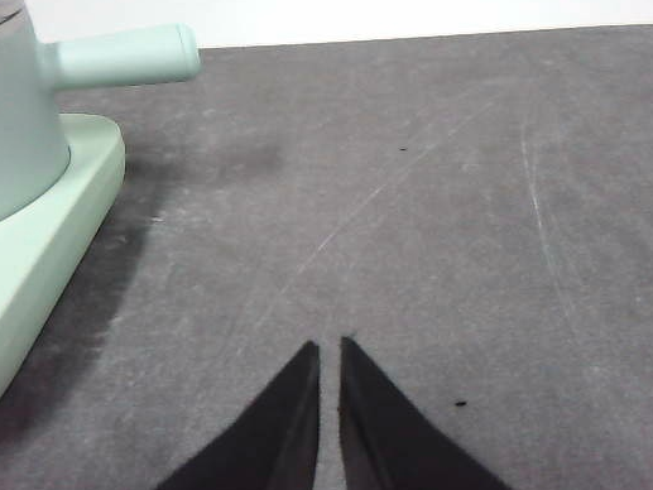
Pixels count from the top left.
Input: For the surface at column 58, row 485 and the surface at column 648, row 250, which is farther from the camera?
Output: surface at column 648, row 250
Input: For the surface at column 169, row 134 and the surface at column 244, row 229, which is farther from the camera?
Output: surface at column 169, row 134
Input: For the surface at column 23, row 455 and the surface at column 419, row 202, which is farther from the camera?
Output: surface at column 419, row 202
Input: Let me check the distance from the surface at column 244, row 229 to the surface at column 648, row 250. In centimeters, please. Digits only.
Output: 24.3
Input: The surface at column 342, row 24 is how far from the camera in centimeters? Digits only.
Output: 67.0
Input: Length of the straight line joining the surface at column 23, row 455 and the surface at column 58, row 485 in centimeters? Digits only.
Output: 2.4
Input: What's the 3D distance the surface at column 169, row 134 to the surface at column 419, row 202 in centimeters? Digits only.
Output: 23.3
